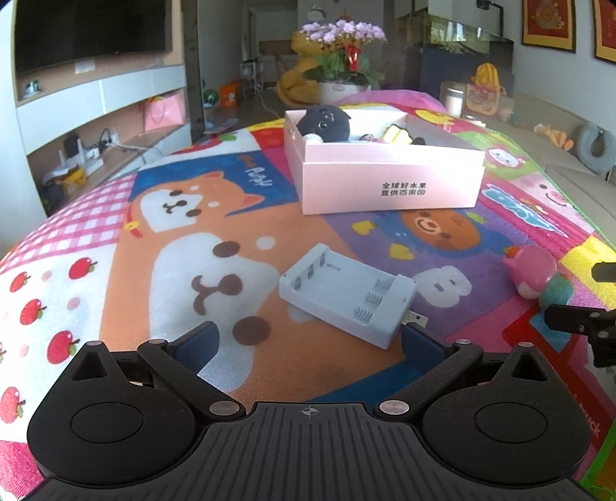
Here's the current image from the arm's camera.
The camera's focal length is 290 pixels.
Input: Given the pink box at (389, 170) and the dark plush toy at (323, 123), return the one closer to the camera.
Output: the pink box
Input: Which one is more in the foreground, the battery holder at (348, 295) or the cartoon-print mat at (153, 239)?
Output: the battery holder
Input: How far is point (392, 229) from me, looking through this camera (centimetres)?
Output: 24.9 cm
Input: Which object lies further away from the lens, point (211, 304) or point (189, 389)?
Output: point (211, 304)
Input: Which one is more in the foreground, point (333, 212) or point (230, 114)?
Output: point (333, 212)
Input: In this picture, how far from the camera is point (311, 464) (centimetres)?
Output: 4.4 cm
